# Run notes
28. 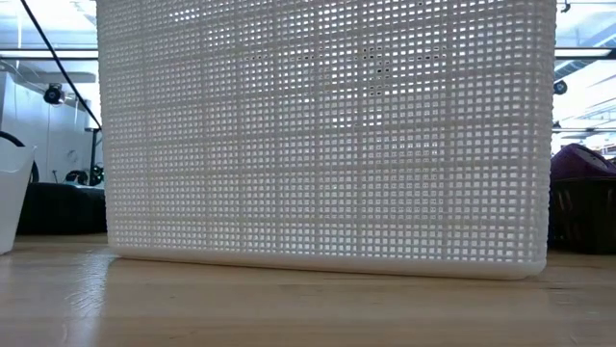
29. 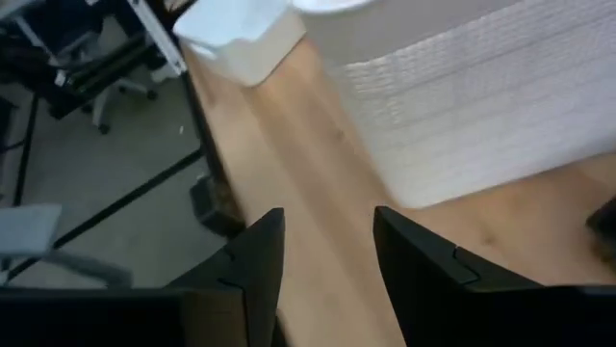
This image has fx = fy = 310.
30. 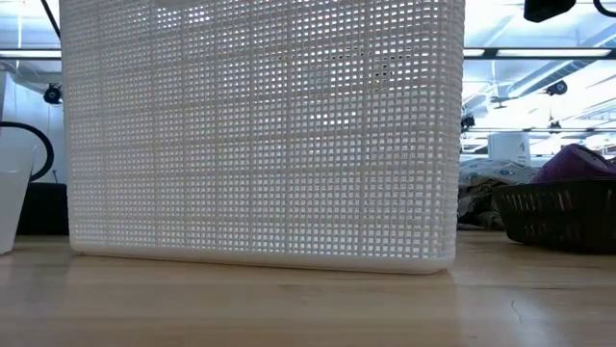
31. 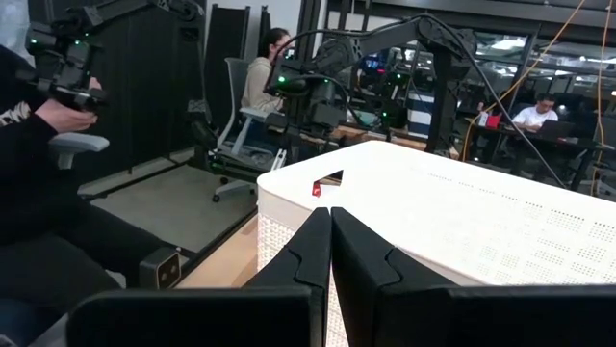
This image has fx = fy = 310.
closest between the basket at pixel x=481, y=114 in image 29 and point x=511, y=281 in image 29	point x=511, y=281 in image 29
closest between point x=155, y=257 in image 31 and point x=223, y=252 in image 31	point x=155, y=257 in image 31
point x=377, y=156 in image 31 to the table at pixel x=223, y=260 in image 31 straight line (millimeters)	288
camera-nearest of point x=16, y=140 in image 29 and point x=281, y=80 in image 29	point x=281, y=80 in image 29
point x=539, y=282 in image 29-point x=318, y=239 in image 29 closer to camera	point x=539, y=282 in image 29
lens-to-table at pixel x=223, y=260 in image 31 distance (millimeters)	496
